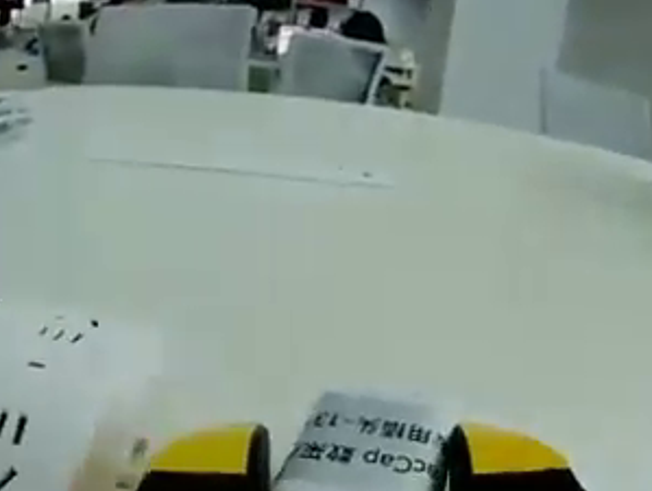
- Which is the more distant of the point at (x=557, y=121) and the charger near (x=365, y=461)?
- the point at (x=557, y=121)
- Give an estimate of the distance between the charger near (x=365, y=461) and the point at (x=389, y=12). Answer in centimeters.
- around 512.4 centimeters
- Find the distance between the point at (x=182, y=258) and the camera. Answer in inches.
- around 9.3 inches
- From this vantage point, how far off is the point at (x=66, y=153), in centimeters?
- around 39.2 centimeters
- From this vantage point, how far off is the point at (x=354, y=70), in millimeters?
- around 1878 millimeters
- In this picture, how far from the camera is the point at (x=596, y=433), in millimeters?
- around 141 millimeters
